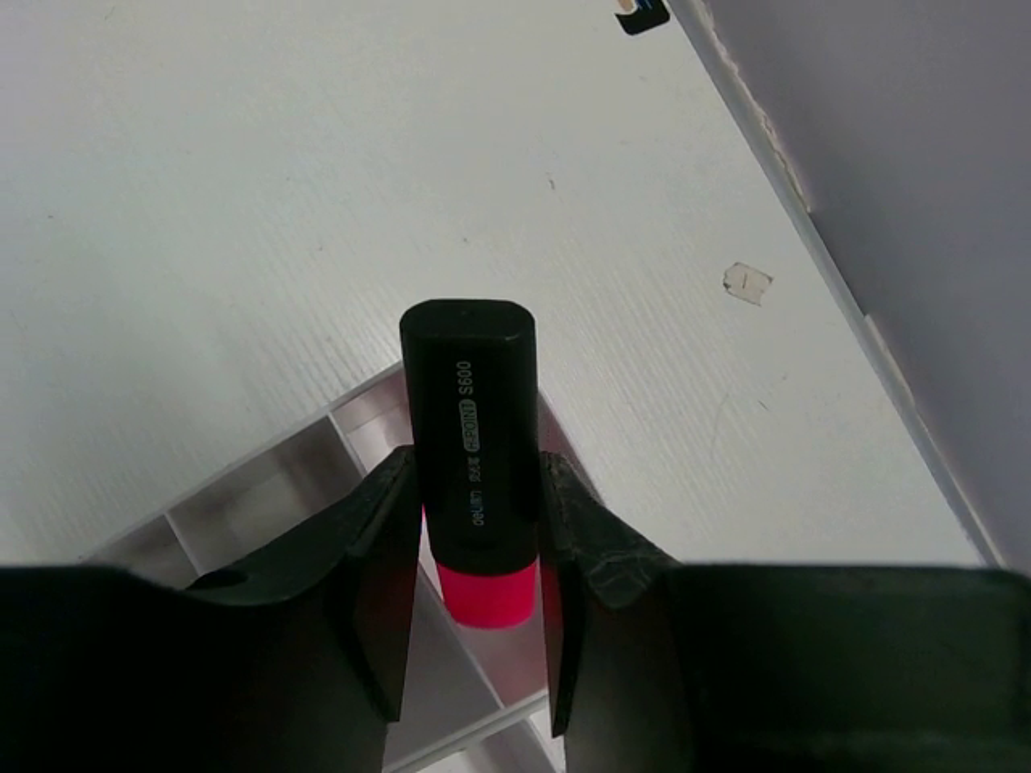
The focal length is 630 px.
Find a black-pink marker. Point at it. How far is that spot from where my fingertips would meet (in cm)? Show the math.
Where the fingertips would meet: pixel (480, 463), depth ≈ 14.9 cm
Black-pink marker: pixel (471, 350), depth ≈ 11.8 cm
Forward = object depth − fingertip depth = 11.8 − 14.9 = -3.1 cm
Right of the fingertips ≈ -0.1 cm
Down from the fingertips ≈ -2.5 cm
Straight-line distance = √(forward² + right² + down²) = √((-3.1)² + (-0.1)² + (-2.5)²) = 4.0 cm
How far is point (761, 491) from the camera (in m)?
0.34
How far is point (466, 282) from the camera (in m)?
0.31
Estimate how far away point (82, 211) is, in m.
0.26
